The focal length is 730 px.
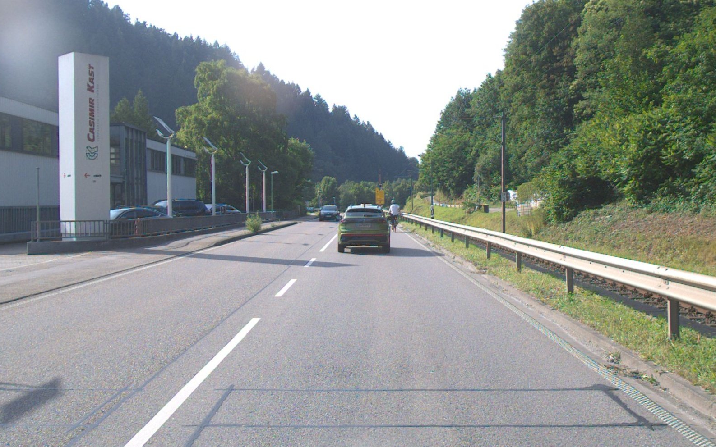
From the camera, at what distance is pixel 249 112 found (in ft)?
252

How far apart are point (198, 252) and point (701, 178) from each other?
66.4 ft

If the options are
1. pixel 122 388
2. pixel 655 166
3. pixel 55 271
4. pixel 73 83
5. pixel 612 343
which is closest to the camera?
pixel 122 388

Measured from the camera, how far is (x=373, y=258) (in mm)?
20780

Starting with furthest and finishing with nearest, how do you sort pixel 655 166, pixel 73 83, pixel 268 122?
pixel 268 122 > pixel 655 166 > pixel 73 83

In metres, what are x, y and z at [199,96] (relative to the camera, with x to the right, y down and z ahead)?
(-16.37, -12.58, 75.70)

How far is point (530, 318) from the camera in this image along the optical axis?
32.1ft

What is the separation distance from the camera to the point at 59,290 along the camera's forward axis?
42.5 ft

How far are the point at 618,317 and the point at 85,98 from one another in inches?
794

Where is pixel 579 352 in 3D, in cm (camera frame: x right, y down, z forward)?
(233, 130, 760)

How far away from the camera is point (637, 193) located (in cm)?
3656

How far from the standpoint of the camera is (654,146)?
1260 inches

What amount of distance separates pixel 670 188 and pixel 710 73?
203 inches

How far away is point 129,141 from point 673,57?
31.8 metres

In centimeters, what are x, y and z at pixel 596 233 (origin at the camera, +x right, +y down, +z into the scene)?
(1213, 48, 3656)

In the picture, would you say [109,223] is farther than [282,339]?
Yes

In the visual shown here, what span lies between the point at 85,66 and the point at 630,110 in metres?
29.2

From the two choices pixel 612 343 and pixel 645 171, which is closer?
pixel 612 343

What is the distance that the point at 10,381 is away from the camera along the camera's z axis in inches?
252

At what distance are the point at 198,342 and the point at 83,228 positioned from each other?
57.9ft

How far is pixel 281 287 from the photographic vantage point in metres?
13.7

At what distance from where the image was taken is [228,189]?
246 ft

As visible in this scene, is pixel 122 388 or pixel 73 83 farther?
pixel 73 83
